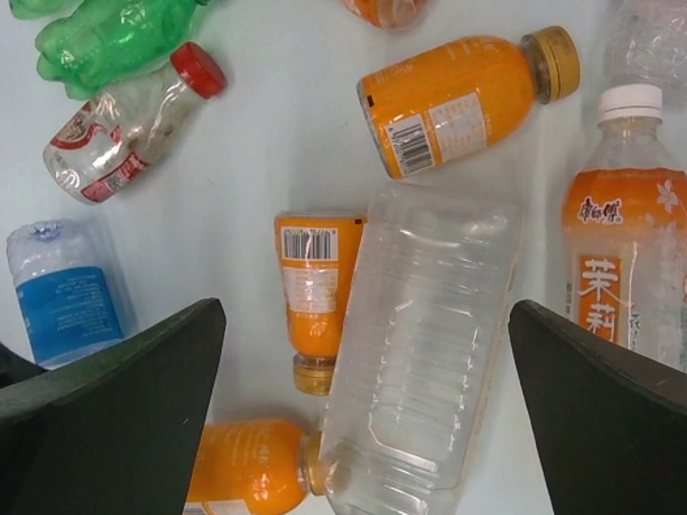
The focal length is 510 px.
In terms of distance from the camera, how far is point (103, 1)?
0.386m

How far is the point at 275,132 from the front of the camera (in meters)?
0.382

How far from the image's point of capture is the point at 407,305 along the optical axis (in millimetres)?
263

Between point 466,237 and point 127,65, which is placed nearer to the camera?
point 466,237

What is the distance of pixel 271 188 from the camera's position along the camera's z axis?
1.258 ft

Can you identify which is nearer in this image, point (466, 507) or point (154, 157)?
point (466, 507)

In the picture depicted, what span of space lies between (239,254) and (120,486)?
309 millimetres

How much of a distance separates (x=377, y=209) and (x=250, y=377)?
0.622 ft

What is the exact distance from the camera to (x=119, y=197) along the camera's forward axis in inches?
17.58

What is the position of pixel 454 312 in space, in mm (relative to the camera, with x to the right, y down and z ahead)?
(56, 28, 254)

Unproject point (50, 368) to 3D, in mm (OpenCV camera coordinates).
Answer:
(-226, 85, 402)

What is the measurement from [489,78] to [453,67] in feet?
0.065

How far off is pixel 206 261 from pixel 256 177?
78 mm

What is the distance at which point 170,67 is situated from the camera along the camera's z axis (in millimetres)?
382

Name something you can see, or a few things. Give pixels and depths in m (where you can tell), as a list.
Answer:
- large clear bottle (423, 369)
- orange tea bottle (627, 265): 0.231 m

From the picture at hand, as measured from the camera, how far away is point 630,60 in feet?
0.783

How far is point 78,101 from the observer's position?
468mm

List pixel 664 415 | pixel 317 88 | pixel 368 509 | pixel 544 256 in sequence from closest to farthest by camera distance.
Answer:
pixel 664 415 → pixel 368 509 → pixel 544 256 → pixel 317 88
